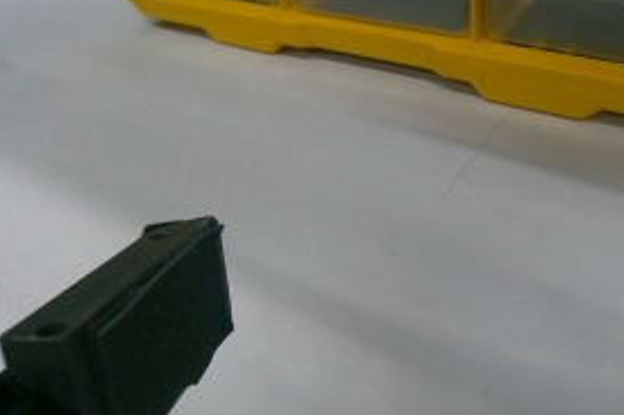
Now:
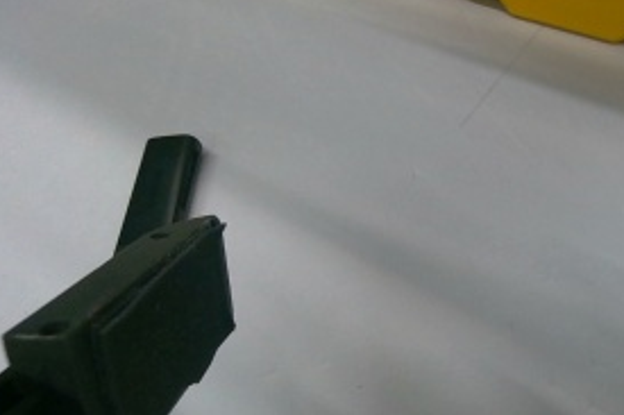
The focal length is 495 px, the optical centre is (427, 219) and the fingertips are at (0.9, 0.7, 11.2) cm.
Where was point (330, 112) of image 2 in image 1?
[315, 194]
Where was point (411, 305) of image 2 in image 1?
[389, 374]
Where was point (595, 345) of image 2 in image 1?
[572, 408]
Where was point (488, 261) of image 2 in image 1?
[465, 329]
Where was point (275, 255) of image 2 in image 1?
[259, 330]
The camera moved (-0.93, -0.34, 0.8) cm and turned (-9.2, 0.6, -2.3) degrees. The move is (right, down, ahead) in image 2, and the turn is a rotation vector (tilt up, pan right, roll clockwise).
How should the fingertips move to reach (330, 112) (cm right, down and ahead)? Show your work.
Same point in image 1: (315, 194)
Lens distortion: small
Corrected for the turn = (315, 194) rotated by (9.2, -0.6, 2.3) degrees = (310, 108)
Shift in x = 310 − 330 = -20 px
Pixels from centre = 310 − 427 = -117 px
Depth = (focal length × move right − pixels from centre × move ahead) / shift = (495 × (-0.93) − (-117) × 0.8) / (-20) = (-460.35 − (-93.6)) / (-20) = -366.75 / (-20) = 18.3 cm
Right of the camera = (x − centre x) × depth / focal length = (330 − 427) × 18.3 / 495 = -3.6 cm
Down from the camera = (y − centre y) × depth / focal length = (112 − 219) × 18.3 / 495 = -4.0 cm
From the fingertips = (right, down, depth) − fingertips = (-3.6, -4.0, 18.3) − (0.9, 0.7, 11.2) = (-4.5, -4.7, 7.1) cm
Would the fingertips close on that exact spot? no
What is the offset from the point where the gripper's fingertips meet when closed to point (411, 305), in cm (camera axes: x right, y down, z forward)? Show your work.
Same point in image 1: (389, 374)
Lens distortion: small
Corrected for the turn = (389, 374) rotated by (9.2, -0.6, 2.3) degrees = (381, 289)
Shift in x = 381 − 411 = -30 px
Pixels from centre = 381 − 427 = -46 px
Depth = (focal length × move right − pixels from centre × move ahead) / shift = (495 × (-0.93) − (-46) × 0.8) / (-30) = (-460.35 − (-36.8)) / (-30) = -423.55 / (-30) = 14.1 cm
Right of the camera = (x − centre x) × depth / focal length = (411 − 427) × 14.1 / 495 = -0.5 cm
Down from the camera = (y − centre y) × depth / focal length = (305 − 219) × 14.1 / 495 = 2.4 cm
From the fingertips = (right, down, depth) − fingertips = (-0.5, 2.4, 14.1) − (0.9, 0.7, 11.2) = (-1.4, 1.7, 2.9) cm
Would the fingertips close on that exact spot? no
